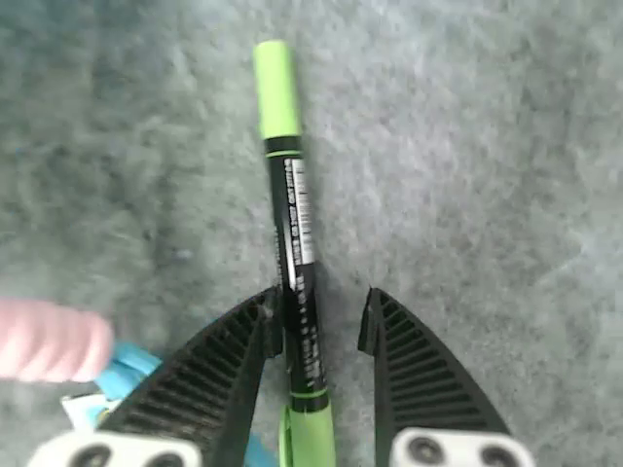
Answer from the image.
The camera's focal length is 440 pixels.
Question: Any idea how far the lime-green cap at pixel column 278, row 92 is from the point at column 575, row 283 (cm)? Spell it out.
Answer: eleven centimetres

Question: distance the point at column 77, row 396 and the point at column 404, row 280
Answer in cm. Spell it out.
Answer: ten centimetres

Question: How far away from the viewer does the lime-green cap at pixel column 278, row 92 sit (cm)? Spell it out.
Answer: thirteen centimetres

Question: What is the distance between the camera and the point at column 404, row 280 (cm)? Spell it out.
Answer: fourteen centimetres

